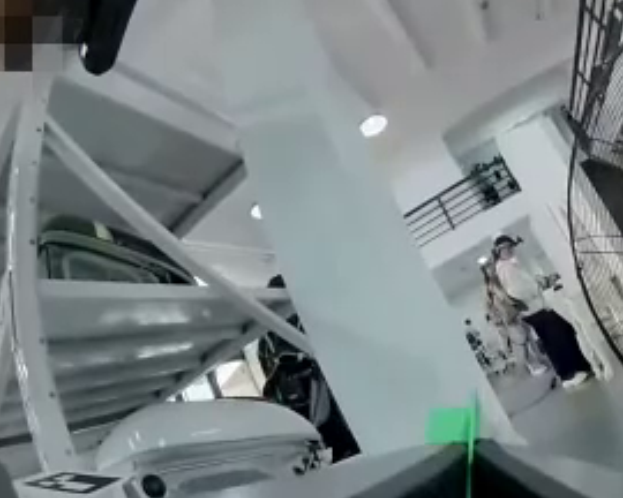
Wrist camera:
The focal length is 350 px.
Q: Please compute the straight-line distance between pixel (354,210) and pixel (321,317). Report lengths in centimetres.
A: About 20.9 centimetres, straight-line.
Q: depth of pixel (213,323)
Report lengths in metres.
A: That's 0.852 metres.
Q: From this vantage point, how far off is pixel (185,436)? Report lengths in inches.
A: Maybe 19.2 inches.
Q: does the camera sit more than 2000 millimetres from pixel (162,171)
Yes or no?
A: No
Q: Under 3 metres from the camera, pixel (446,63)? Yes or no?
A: No
